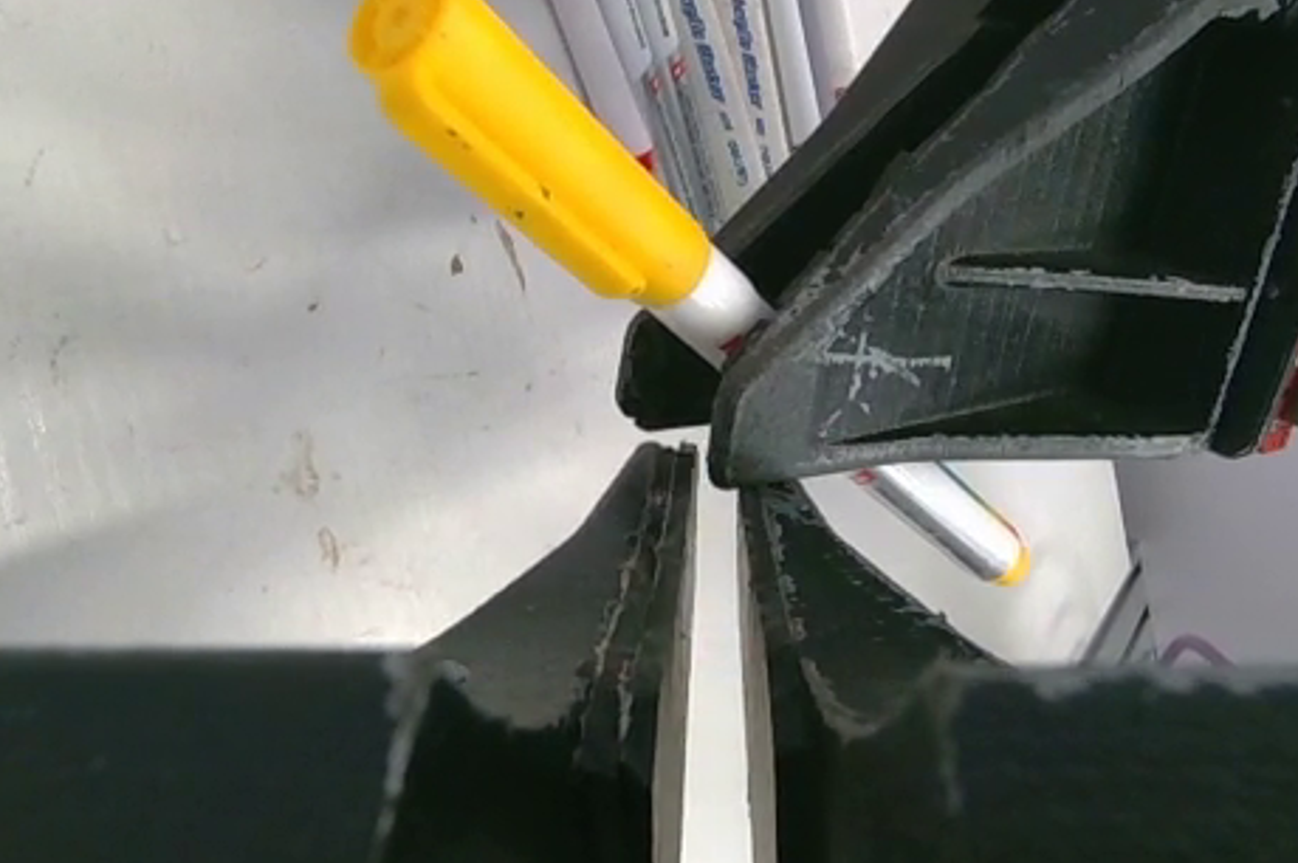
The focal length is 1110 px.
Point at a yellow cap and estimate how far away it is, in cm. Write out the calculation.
Pixel: (466, 88)
Opposite edges: (474, 190), (572, 96)
Size in pixels = sqrt((572 - 474)^2 + (190 - 96)^2) = 136 px
True size: about 1.2 cm
Depth = focal length * true size / size in pixels = 1110 * 1.2 / 136 = 9.8 cm
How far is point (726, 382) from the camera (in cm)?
11.8
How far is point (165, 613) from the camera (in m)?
0.155
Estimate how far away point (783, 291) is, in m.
0.132
